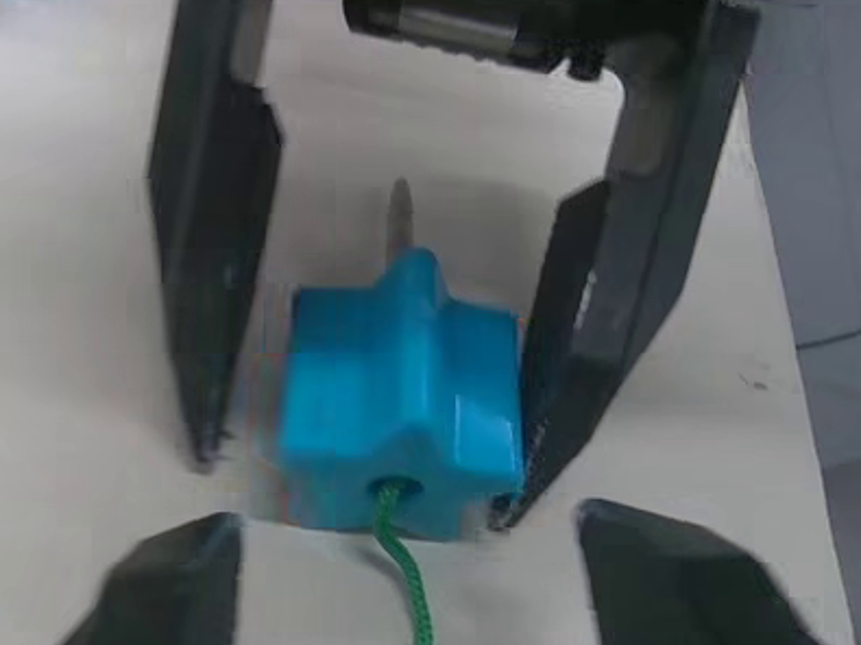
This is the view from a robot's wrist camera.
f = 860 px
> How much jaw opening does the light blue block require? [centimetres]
3.2cm
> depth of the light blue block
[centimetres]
10.7cm
